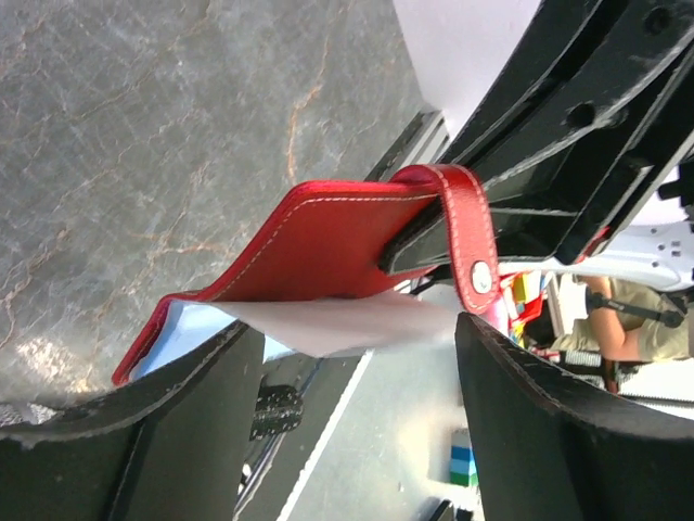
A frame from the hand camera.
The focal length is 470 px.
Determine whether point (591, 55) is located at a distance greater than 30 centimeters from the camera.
No.
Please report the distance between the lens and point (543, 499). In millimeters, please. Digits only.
76
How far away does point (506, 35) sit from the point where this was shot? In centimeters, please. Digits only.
62.5
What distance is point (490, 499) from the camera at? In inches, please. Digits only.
4.3
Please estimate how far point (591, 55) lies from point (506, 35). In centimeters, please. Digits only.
54.9
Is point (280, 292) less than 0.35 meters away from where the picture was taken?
Yes.
